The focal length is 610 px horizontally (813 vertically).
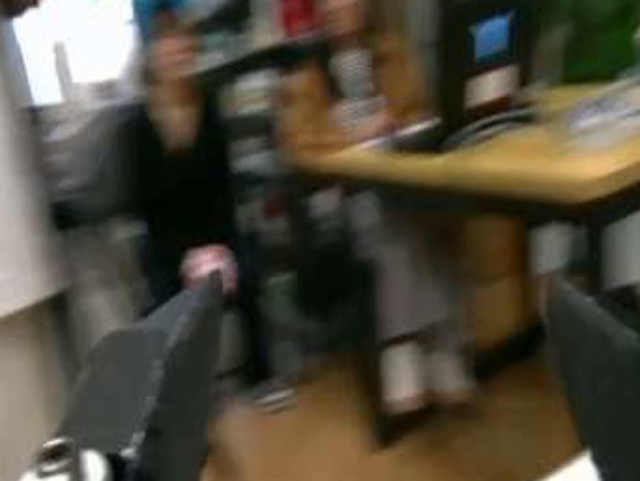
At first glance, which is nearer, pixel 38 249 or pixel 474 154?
pixel 38 249

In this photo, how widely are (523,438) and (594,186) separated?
1.009 m

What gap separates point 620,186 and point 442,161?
1.504 ft

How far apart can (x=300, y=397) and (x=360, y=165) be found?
0.954m

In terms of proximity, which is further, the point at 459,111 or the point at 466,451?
the point at 466,451

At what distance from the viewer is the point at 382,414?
1904mm

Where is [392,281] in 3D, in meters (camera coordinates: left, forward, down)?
(-0.228, 1.882, 0.097)

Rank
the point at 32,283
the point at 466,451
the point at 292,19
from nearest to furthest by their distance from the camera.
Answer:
the point at 32,283
the point at 466,451
the point at 292,19

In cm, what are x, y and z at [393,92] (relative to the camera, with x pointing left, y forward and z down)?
(-27.4, 224.8, -40.1)

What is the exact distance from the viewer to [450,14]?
1404 mm

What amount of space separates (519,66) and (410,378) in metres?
0.746

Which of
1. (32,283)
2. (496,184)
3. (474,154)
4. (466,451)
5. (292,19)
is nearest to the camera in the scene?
(32,283)

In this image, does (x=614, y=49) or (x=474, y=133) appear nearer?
(x=474, y=133)

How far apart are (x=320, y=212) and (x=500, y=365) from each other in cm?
81.6

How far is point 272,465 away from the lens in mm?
2015

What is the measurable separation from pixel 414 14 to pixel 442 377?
6.793 feet

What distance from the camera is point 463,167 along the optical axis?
129.9 centimetres

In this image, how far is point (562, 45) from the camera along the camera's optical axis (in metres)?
2.499

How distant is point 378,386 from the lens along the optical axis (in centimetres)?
187.9

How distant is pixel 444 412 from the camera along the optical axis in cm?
206.1

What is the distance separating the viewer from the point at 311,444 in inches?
81.48

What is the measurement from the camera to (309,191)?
207.4 centimetres

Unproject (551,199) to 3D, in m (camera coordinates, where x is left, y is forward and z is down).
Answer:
(-0.410, 1.073, -0.054)
